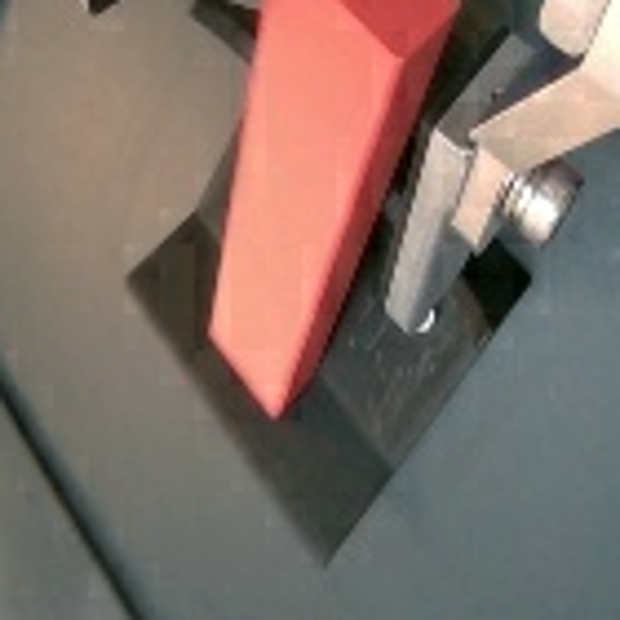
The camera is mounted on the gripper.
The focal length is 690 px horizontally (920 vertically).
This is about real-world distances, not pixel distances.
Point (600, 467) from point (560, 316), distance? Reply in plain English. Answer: The 3D distance between point (600, 467) and point (560, 316) comes to 4.2 cm.
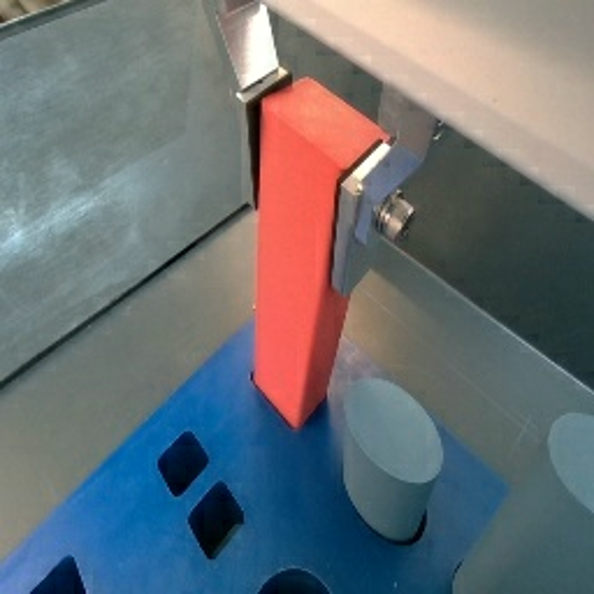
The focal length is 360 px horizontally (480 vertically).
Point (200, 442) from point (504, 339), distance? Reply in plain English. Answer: The 3D distance between point (200, 442) and point (504, 339) comes to 23.6 cm.
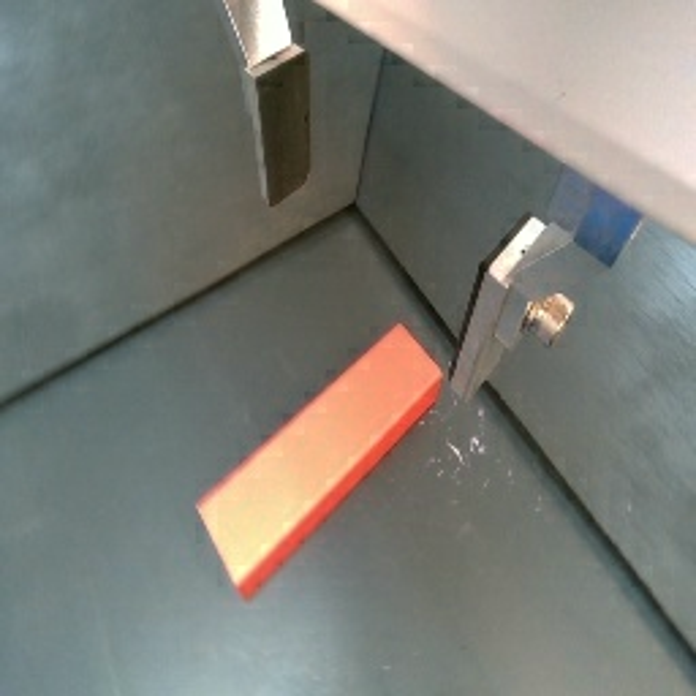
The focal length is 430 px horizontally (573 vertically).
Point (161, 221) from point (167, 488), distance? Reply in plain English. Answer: The 3D distance between point (161, 221) and point (167, 488) comes to 13.8 cm.
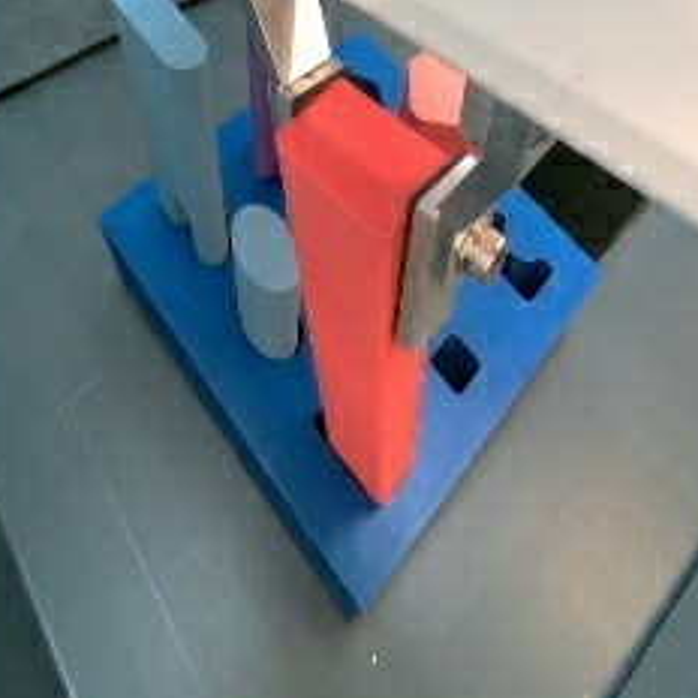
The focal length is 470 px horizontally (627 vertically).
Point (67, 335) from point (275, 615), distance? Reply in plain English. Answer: The 3D distance between point (67, 335) and point (275, 615) comes to 19.0 cm.
